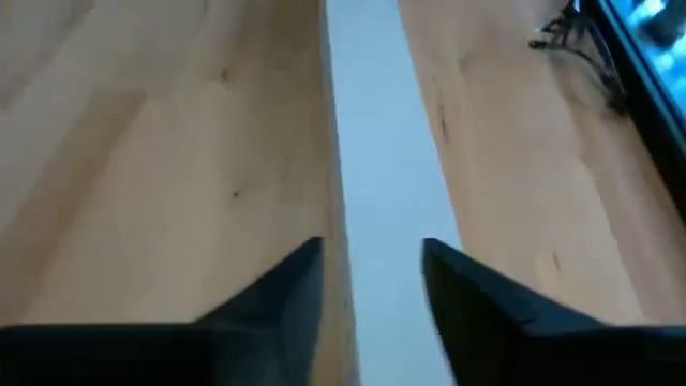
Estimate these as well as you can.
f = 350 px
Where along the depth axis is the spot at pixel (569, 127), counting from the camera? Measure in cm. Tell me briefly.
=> Around 27.1 centimetres.
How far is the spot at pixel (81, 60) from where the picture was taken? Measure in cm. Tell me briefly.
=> Somewhere near 24.7 centimetres.
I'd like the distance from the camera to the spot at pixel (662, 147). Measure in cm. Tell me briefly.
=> Close to 25.8 centimetres.
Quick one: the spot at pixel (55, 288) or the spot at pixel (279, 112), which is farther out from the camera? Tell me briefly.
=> I think the spot at pixel (279, 112).
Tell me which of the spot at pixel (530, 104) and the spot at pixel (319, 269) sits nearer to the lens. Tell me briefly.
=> The spot at pixel (319, 269), by the look of it.
